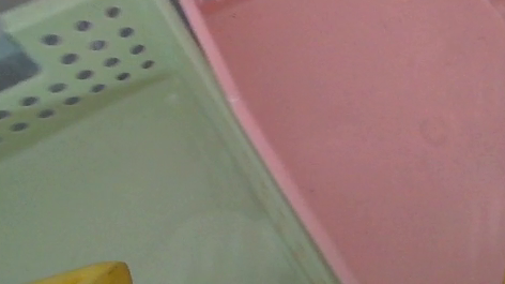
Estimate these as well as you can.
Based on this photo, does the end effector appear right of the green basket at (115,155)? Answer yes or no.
Yes.

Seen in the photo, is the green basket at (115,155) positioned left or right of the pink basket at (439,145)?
left

